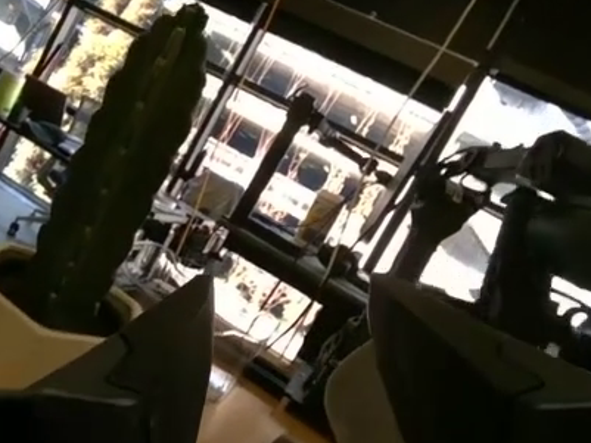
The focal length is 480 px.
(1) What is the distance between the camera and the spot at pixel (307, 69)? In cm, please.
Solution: 343.2
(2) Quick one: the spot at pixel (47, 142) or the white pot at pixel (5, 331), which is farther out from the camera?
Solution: spot at pixel (47, 142)
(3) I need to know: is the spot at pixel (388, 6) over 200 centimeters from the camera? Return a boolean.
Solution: True
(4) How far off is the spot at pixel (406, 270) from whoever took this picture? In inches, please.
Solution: 29.2
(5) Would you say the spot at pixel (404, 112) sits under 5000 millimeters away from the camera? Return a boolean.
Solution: True
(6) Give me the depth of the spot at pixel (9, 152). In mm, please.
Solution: 3634
